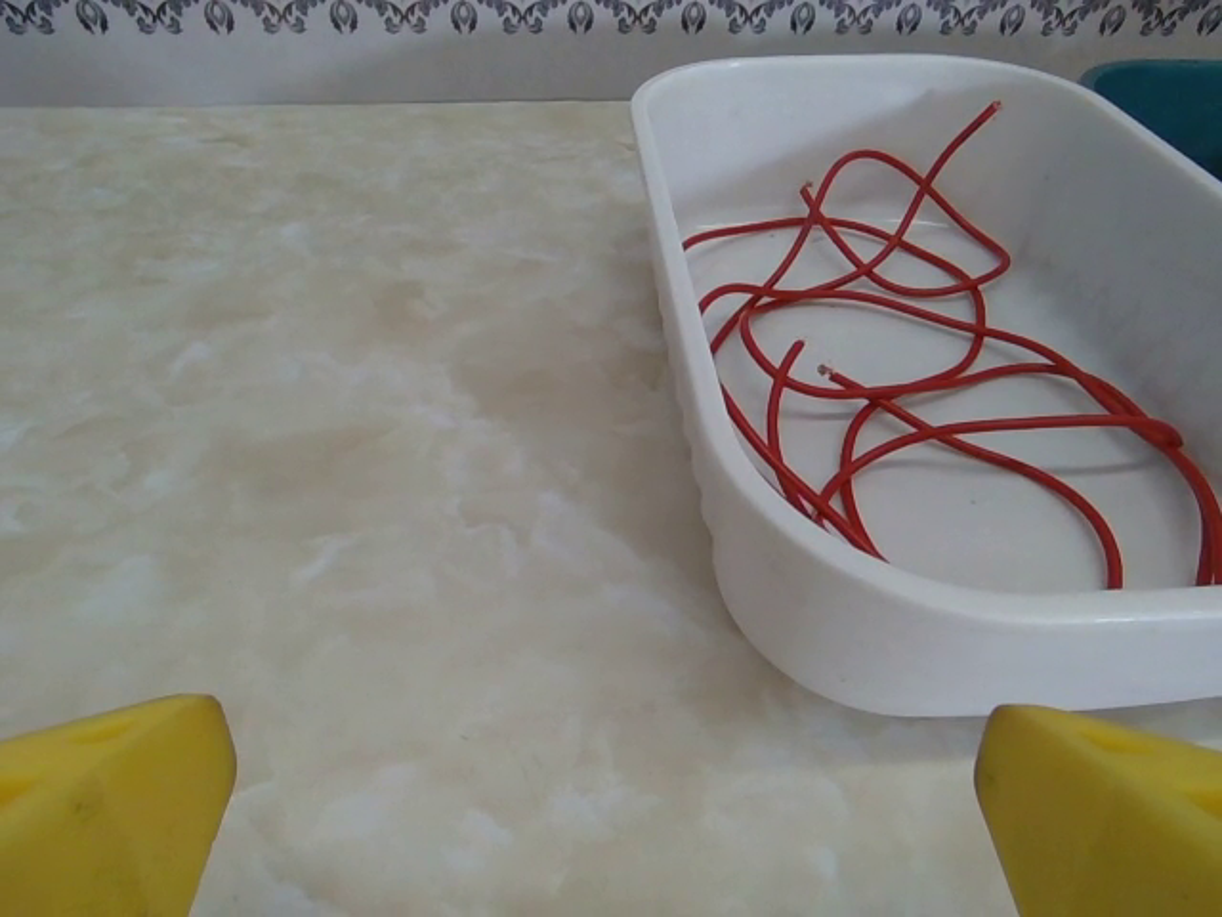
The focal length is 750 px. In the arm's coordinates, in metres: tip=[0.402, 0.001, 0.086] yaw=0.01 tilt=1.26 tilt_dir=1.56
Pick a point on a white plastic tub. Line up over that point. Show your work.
White plastic tub: at (986, 612)
Where the gripper would land: (581, 911)
Error right in the image ≈ 0.061 m
Error up in the image ≈ 0.025 m
Image right, in the arm's axes = (cos(yaw), sin(yaw)) = (cos(0.01), sin(0.01)) = (1.000, 0.010)
Image up, in the arm's axes = (-sin(yaw), cos(yaw)) = (-0.010, 1.000)
Move = error right × image right + error up × image up = 0.061 × (1.000, 0.010) + 0.025 × (-0.010, 1.000) = (0.061, 0.026) m
New position = tip + move = (0.402, 0.001) + (0.061, 0.026) = (0.463, 0.027) m
Length of the move = √(0.061² + 0.026²) = 0.066 m
Lined up before the move (within 0.02 m)? 0.066 ≥ 0.02, so no
